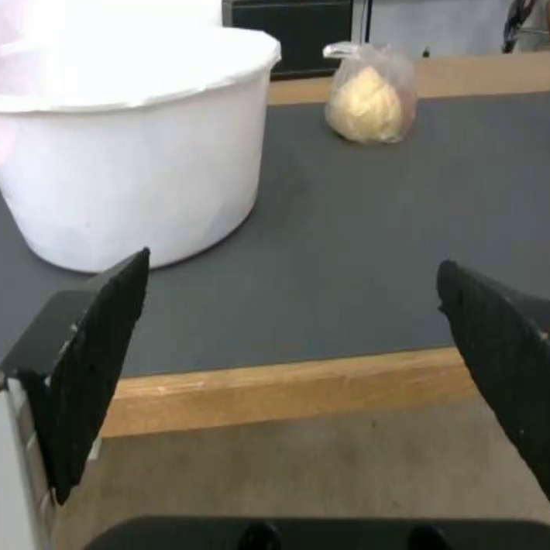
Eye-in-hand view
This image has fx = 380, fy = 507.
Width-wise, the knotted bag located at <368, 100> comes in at 9.1 centimetres.
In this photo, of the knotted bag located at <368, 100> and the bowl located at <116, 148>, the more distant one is the knotted bag.
